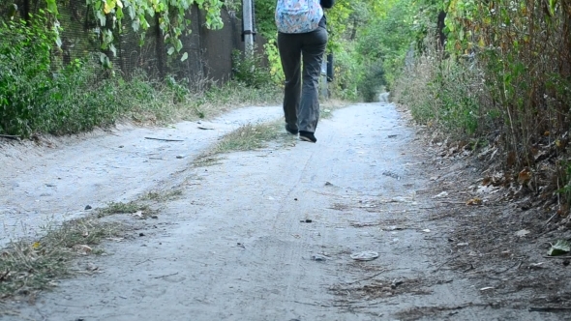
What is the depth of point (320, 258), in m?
3.736
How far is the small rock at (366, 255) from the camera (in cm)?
383.4
